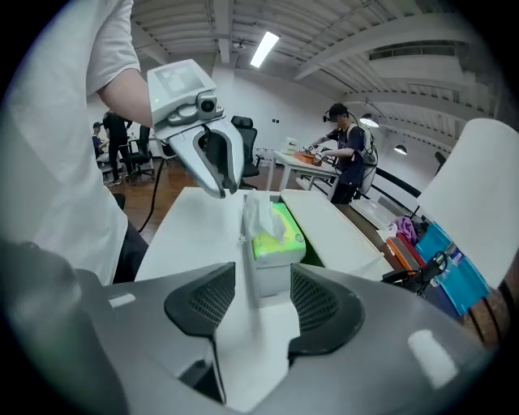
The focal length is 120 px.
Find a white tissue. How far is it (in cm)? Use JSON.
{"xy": [262, 220], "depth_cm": 20.9}
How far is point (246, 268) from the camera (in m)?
0.21
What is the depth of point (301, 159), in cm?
134.2
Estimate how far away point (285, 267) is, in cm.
21.6
